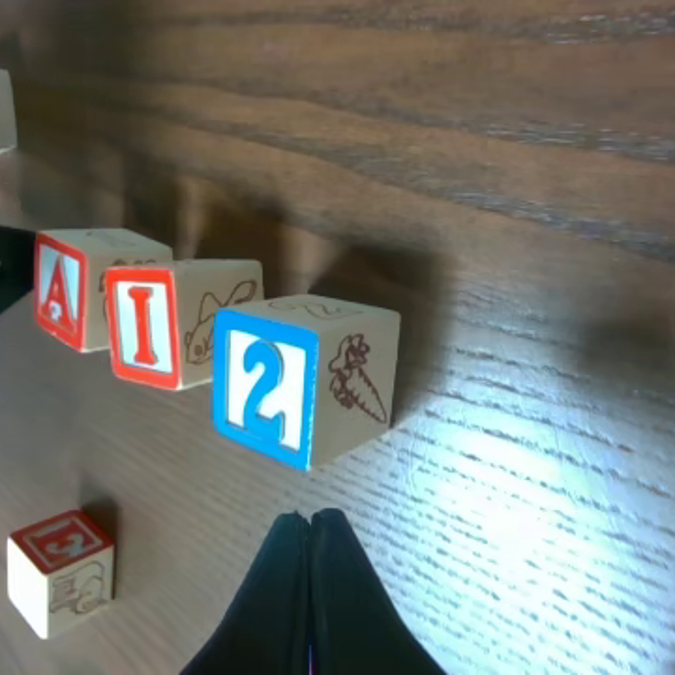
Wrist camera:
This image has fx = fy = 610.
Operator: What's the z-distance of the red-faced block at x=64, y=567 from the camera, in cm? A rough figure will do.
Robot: It's about 22 cm away.
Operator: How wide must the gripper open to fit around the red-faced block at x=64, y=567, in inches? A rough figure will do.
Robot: I'd say 2 in.
